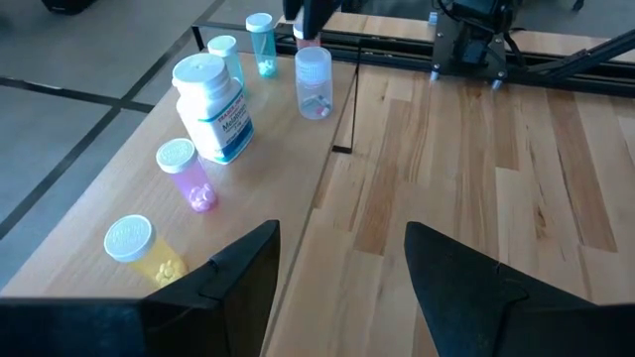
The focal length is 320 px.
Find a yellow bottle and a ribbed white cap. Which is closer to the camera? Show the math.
Yellow bottle: pixel (133, 244), depth ~ 17.8 cm
Ribbed white cap: pixel (314, 73), depth ~ 27.7 cm
Comparison: 17.8 < 27.7
Closer to the camera: yellow bottle
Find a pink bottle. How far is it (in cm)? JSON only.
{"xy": [177, 154], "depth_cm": 21.6}
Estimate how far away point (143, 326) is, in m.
0.034
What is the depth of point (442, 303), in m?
0.082
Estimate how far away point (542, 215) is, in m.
0.404
